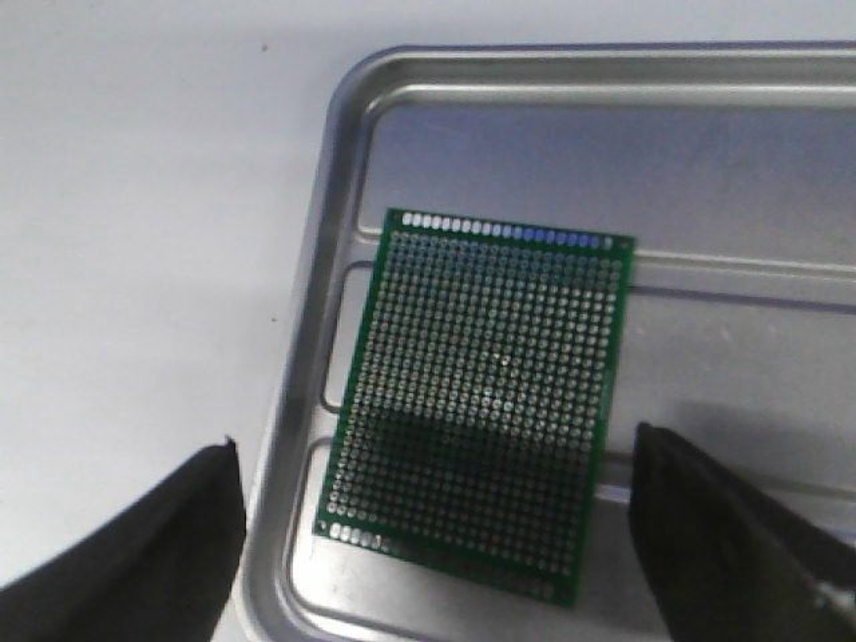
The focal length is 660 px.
> Does reaching the tray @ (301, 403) mean moving the hand left or right? Answer in JSON.
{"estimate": "left"}
> To center the gripper on the circuit board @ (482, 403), go left or right? Answer in JSON.
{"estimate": "right"}
> How far forward must the end effector still travel before its fingertips come level with the tray? Answer in cm. Answer in JSON.
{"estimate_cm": 4.5}
> Project the fingertip-to-circuit board vector onto the approach axis: how long is it? Answer in cm. Answer in JSON.
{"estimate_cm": 3.6}
